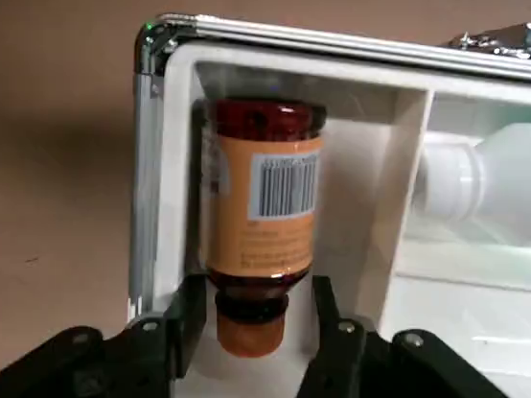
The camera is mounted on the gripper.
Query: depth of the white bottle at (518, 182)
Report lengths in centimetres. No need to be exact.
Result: 12 cm.
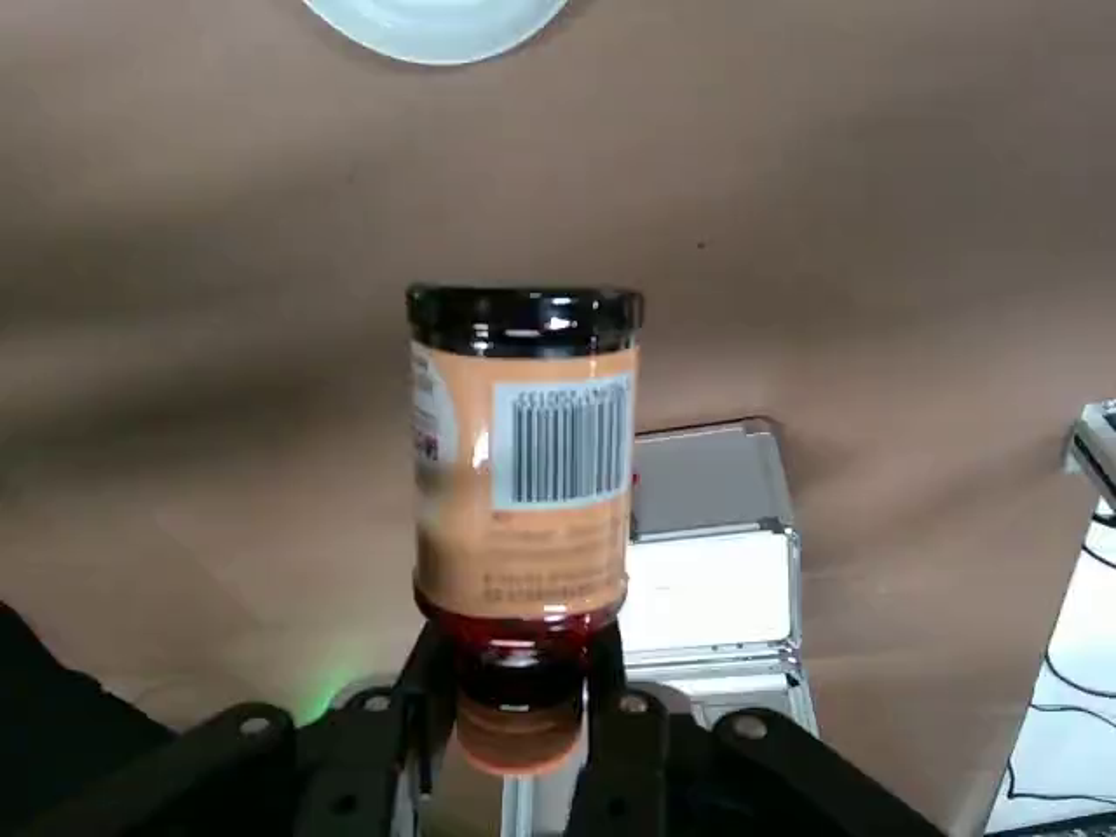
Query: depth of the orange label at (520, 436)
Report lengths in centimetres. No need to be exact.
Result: 11 cm.
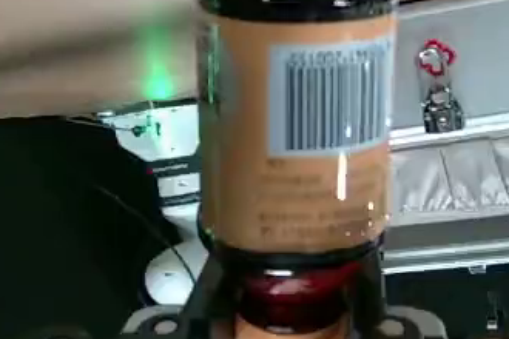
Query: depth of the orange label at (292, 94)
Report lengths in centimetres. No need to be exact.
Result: 11 cm.
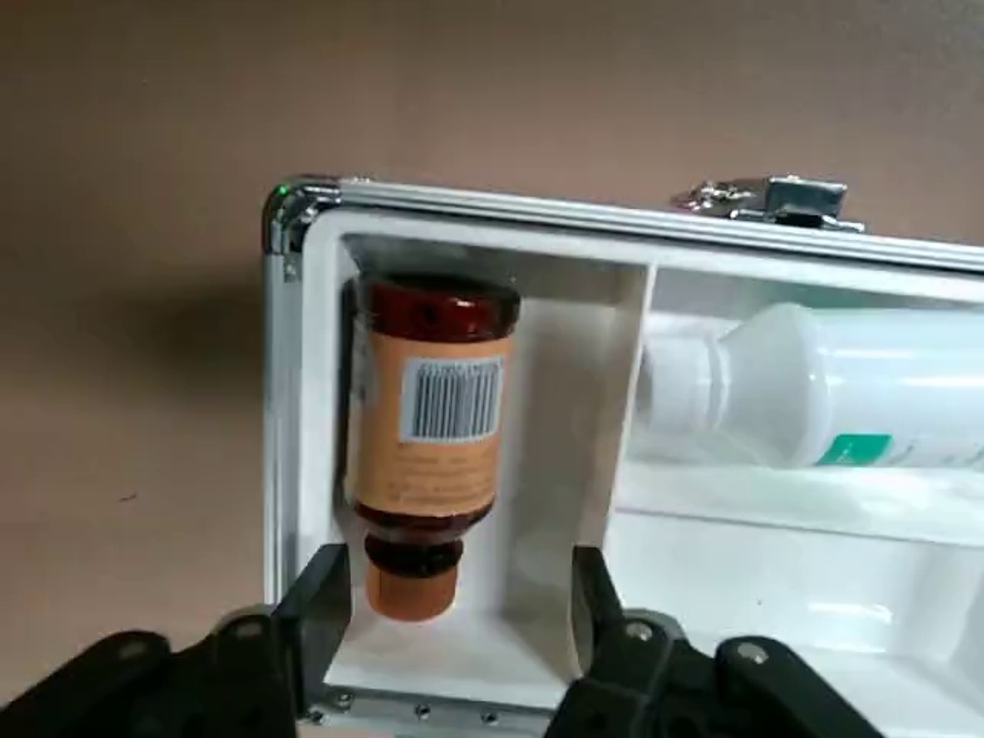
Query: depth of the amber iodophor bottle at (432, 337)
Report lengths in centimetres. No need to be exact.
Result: 14 cm.
